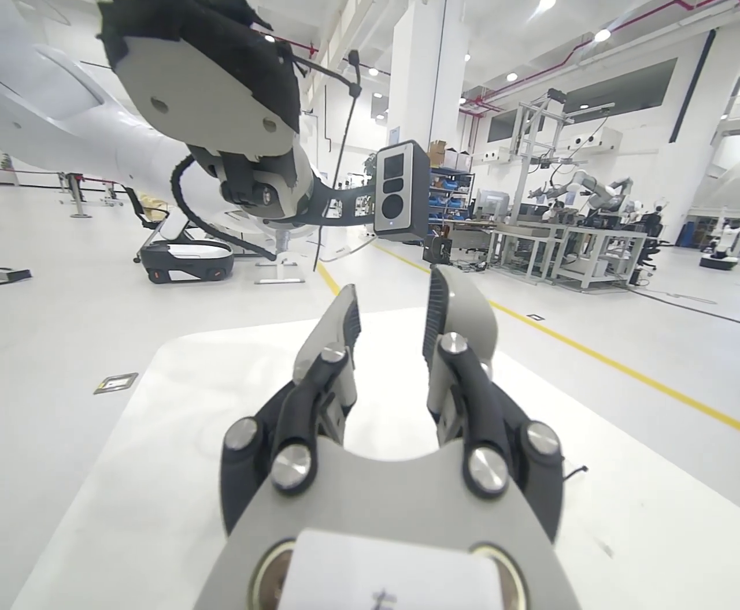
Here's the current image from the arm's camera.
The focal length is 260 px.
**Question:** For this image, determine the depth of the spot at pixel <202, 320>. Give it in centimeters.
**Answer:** 181.8 cm

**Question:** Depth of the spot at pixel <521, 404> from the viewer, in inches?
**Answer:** 15.9 in

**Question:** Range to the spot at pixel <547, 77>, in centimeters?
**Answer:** 545.7 cm

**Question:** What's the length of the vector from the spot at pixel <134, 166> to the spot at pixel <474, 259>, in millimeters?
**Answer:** 4379 mm

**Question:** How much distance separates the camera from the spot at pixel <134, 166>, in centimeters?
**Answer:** 29.6 cm

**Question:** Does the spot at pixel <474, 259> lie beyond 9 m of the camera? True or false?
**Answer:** False

